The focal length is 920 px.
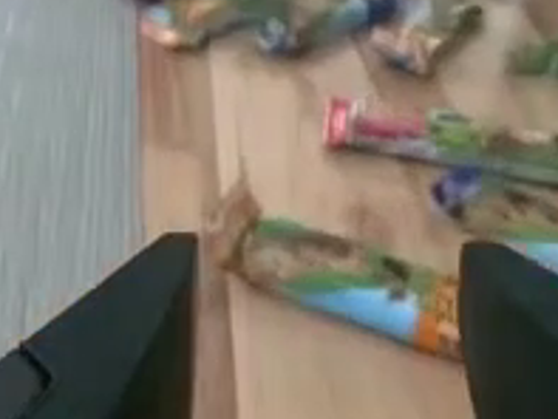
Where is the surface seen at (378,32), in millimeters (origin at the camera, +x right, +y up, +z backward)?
(61, 109, -559)

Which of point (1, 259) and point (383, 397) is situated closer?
point (383, 397)

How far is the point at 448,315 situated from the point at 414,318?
1.3cm

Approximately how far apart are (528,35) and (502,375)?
554 mm

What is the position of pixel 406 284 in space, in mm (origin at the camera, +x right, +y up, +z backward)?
(48, -28, -354)

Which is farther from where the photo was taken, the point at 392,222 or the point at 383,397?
the point at 392,222

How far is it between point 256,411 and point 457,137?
19.9cm

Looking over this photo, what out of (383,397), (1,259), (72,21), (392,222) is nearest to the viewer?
(383,397)

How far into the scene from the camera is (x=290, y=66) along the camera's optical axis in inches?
20.80

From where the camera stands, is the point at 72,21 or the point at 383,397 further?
the point at 72,21

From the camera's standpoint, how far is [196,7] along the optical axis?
560 millimetres

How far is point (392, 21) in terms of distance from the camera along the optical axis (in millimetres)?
587

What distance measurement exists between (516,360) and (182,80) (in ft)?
1.397

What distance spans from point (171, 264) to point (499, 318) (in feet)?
0.112

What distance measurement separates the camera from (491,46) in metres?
0.586

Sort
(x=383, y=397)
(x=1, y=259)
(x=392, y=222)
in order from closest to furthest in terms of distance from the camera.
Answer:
(x=383, y=397) → (x=1, y=259) → (x=392, y=222)

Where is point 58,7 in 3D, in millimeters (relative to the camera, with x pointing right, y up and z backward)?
(-137, 126, -559)

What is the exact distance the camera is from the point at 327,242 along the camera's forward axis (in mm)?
370

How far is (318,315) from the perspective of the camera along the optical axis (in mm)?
358

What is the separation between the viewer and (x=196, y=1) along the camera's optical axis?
567mm

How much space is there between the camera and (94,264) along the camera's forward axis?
1.203 feet

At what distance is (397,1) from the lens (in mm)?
601
